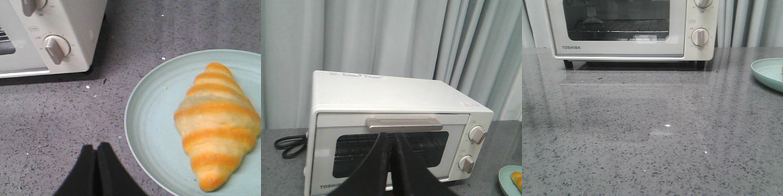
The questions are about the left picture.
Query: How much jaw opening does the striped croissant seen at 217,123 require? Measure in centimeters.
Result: Looks like 8.1 centimeters.
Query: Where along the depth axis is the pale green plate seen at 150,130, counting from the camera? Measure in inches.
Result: Somewhere near 12.5 inches.
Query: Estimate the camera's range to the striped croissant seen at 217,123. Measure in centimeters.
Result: Roughly 25.4 centimeters.
